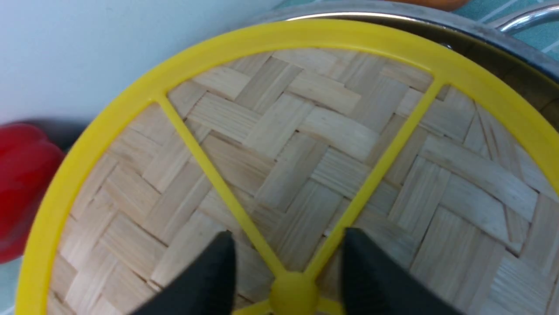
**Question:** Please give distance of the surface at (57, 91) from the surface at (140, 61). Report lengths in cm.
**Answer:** approximately 5.4 cm

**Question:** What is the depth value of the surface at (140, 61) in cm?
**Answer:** approximately 26.2 cm

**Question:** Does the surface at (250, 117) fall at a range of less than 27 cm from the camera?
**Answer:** yes

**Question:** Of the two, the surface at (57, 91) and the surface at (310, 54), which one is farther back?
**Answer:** the surface at (57, 91)

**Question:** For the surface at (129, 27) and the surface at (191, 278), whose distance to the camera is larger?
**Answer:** the surface at (129, 27)

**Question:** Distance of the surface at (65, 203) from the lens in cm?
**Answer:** approximately 14.6 cm

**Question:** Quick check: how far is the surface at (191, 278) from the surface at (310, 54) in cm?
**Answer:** approximately 10.8 cm

